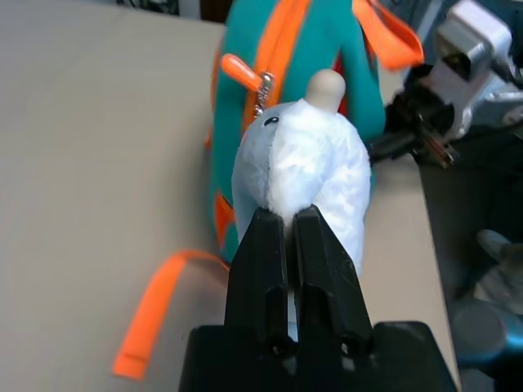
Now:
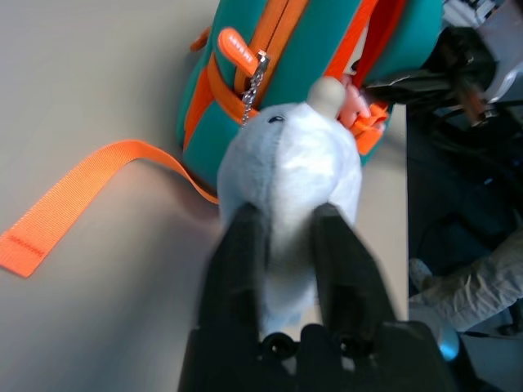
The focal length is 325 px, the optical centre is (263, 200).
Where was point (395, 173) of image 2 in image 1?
[410, 195]
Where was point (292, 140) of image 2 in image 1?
moved
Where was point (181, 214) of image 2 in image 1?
hidden
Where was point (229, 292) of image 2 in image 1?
on the gripper
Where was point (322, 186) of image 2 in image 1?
moved
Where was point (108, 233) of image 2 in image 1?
[183, 331]
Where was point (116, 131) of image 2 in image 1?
[169, 244]
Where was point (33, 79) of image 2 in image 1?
[104, 224]
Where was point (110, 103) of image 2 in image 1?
[159, 222]
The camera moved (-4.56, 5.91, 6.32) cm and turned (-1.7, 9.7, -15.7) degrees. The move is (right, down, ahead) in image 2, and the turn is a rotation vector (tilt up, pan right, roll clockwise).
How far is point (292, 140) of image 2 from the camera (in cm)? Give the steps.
Match in image 1: it moved, so can't triangulate
Depth ≈ 11.2 cm
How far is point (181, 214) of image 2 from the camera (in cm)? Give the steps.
Match in image 1: hidden, so can't triangulate
Depth ≈ 25.4 cm
